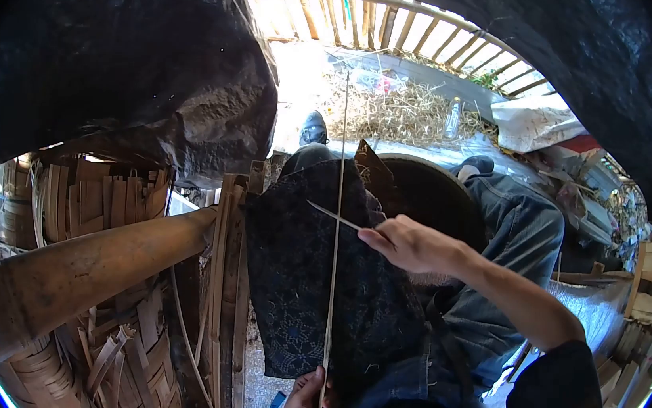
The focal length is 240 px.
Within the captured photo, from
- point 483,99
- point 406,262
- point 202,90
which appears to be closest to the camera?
point 406,262

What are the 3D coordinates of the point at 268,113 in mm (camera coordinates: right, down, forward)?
(-144, -226, 570)

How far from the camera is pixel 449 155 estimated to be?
887 mm

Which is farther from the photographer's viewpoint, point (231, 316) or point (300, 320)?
point (231, 316)

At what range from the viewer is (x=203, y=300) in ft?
1.570

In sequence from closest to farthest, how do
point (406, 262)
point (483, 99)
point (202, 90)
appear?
point (406, 262)
point (202, 90)
point (483, 99)

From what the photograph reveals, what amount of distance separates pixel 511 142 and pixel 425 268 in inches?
37.92

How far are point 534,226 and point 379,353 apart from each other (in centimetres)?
39.2

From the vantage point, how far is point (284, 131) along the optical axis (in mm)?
989

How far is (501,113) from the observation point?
789 mm

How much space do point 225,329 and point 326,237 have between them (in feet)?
1.125

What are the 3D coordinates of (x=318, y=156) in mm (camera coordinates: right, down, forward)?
(-12, -77, 389)

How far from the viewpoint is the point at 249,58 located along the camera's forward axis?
1.259 feet

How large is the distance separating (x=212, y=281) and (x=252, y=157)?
1.289ft

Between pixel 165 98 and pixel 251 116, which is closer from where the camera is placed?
pixel 165 98

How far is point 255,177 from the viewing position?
1.382 feet

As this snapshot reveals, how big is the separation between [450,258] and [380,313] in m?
0.121

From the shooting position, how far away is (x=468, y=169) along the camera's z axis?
2.244 feet

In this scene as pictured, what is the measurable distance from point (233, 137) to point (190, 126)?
5.54 inches

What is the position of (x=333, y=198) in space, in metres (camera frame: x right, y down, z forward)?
(0.010, -0.008, 0.358)

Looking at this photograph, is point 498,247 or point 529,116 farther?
point 529,116

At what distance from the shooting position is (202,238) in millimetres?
390

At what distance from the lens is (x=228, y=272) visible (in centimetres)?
44.6
